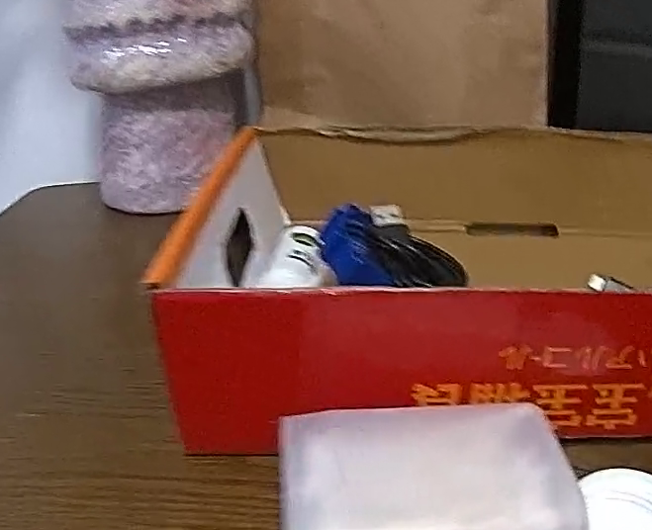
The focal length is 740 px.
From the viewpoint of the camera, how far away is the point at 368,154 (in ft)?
1.474

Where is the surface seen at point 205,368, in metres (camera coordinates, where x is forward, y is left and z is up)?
(0.252, 0.042, -0.035)

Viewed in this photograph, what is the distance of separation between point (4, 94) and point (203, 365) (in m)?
0.490

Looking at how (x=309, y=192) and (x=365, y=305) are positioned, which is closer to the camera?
(x=365, y=305)

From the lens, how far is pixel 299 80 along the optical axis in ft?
1.731

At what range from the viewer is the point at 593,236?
453 mm

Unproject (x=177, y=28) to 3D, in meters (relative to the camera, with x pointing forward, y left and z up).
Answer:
(0.462, 0.098, 0.157)

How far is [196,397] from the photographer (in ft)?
0.848

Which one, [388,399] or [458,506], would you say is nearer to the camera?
[458,506]

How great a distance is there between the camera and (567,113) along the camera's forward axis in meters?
0.472

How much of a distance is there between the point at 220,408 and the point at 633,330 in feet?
0.483

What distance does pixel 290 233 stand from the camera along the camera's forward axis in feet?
1.273

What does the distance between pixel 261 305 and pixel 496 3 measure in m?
0.329

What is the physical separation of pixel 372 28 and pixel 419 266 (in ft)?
0.821

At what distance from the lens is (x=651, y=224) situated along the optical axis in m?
0.453

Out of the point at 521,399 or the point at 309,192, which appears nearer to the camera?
the point at 521,399

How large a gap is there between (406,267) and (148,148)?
266mm

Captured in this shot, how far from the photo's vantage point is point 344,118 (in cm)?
52.3

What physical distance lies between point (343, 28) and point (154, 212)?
18.4cm

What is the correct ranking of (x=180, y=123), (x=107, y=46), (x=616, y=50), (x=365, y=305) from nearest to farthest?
(x=365, y=305) < (x=616, y=50) < (x=107, y=46) < (x=180, y=123)

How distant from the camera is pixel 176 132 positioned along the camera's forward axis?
504 millimetres

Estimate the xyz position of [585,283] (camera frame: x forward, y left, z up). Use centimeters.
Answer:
(39.7, -14.4, -0.8)

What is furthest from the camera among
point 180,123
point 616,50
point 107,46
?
point 180,123
